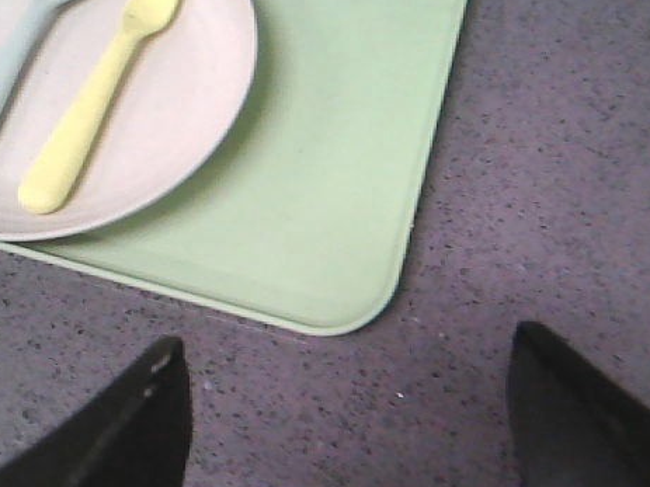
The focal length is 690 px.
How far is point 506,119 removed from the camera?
34.8cm

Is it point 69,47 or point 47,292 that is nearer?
point 47,292

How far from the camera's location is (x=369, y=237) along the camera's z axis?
1.066 feet

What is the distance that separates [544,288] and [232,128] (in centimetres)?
17.0

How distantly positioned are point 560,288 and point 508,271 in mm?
24

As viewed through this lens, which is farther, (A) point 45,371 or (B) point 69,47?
(B) point 69,47

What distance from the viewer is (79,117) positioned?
1.123 feet

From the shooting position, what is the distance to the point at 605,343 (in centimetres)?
30.9

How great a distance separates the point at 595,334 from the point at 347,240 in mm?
119

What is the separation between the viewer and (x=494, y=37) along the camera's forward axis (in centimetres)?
36.6

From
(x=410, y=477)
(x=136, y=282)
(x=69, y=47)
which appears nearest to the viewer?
(x=410, y=477)

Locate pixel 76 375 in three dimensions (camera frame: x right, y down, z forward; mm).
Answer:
(-107, 57, 310)

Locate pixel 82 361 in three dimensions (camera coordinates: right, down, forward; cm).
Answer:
(-10.6, 5.1, 31.2)

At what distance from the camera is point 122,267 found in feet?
1.05

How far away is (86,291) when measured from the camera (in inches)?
12.70

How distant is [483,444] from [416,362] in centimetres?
4.3

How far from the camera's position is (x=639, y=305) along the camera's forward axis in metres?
0.31

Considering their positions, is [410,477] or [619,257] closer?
[410,477]

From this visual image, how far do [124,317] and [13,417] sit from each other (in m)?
0.06

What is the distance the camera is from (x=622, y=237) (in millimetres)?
325

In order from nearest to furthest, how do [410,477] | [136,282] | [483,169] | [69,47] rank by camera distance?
[410,477]
[136,282]
[483,169]
[69,47]

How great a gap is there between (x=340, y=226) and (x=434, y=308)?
0.06 meters

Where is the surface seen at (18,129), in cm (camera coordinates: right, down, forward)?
(-15.1, -5.7, 34.6)
